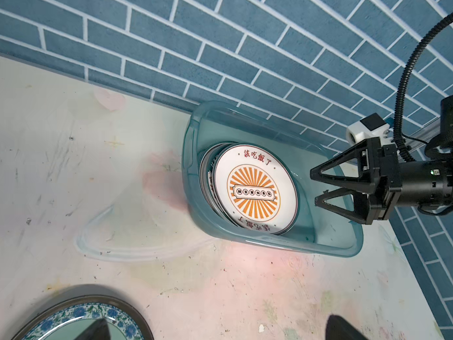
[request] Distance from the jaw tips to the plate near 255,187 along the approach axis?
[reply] Around 31 centimeters to go.
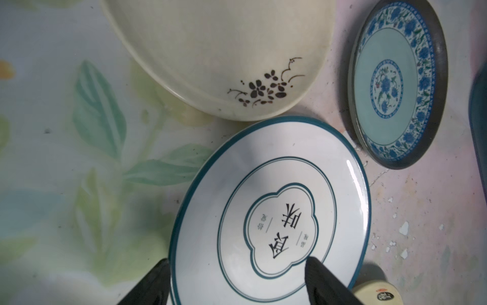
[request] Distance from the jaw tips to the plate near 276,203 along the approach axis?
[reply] Around 5 centimeters to go.
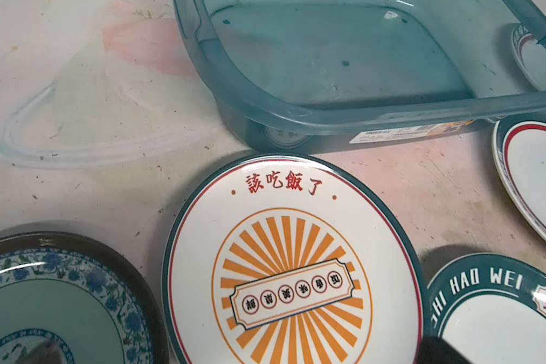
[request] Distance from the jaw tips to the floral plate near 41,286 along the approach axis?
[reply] Around 10 centimeters to go.
